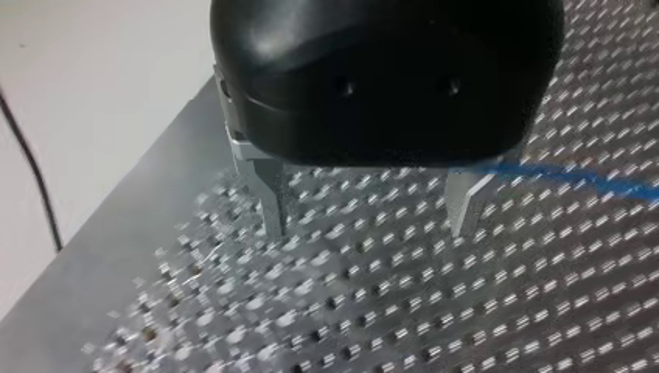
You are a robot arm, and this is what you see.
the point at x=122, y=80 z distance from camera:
33 centimeters
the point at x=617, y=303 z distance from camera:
29 centimeters
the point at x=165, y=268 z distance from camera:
27 centimeters
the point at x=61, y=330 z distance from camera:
25 centimeters
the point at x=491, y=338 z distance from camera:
27 centimeters
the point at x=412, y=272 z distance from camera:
28 centimeters
